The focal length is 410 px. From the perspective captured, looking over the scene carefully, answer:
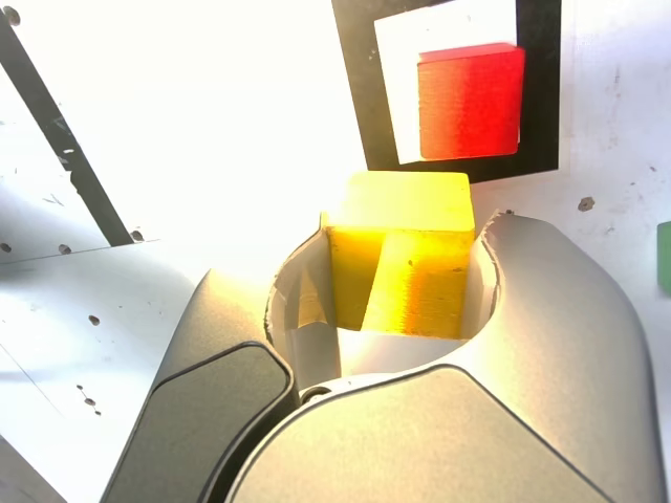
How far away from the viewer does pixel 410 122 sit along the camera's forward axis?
0.690 ft

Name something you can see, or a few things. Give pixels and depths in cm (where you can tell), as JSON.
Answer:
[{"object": "red cube", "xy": [472, 103], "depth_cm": 16.4}, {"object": "yellow cube", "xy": [401, 263]}]

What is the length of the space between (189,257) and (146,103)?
0.10m

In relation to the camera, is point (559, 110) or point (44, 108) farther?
point (44, 108)

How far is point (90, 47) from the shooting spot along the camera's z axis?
217 millimetres

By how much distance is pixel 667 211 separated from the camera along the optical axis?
21.2 centimetres

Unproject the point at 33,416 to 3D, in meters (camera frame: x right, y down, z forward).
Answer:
(-0.315, 0.173, 0.426)

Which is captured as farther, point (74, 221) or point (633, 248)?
point (74, 221)

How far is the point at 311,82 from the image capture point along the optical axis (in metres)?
0.21

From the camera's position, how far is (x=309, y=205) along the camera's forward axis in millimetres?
244

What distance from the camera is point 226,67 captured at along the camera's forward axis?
211mm

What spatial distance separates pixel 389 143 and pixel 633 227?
14.0 cm

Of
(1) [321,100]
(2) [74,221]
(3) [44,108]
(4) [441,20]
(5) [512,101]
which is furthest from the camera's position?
(2) [74,221]

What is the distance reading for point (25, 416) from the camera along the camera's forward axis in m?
0.43

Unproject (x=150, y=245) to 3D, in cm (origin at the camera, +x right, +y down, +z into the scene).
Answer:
(-12.5, -0.4, 28.0)

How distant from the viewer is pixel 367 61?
0.20 m

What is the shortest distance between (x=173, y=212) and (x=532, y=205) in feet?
0.71
